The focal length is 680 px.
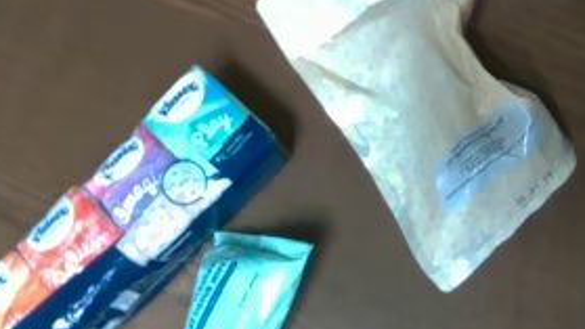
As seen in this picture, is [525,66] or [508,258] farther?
[525,66]

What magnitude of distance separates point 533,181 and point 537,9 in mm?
135

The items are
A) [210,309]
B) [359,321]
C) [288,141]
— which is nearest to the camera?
[210,309]

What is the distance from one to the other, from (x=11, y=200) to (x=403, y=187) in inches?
10.93

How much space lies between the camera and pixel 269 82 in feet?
1.568

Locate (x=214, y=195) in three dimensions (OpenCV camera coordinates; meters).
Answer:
(-0.046, 0.019, 0.409)

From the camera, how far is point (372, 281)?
42.9 cm

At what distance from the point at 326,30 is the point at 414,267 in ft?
0.549

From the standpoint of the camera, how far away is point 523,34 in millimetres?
455

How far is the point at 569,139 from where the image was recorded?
431mm

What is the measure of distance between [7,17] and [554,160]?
16.14 inches

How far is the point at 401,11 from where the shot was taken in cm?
43.6

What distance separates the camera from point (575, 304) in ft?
1.324

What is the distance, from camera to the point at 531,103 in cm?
37.6

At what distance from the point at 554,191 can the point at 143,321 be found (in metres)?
0.279

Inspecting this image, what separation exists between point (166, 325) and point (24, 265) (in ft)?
0.320

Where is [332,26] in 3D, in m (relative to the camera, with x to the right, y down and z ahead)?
(0.027, -0.092, 0.460)

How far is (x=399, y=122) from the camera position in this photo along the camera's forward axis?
1.427ft

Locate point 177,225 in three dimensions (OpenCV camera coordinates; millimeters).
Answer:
(-68, 36, 405)

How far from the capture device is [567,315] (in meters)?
0.403

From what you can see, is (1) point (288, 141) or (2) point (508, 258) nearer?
(2) point (508, 258)

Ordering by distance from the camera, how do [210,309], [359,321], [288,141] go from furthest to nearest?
[288,141]
[359,321]
[210,309]
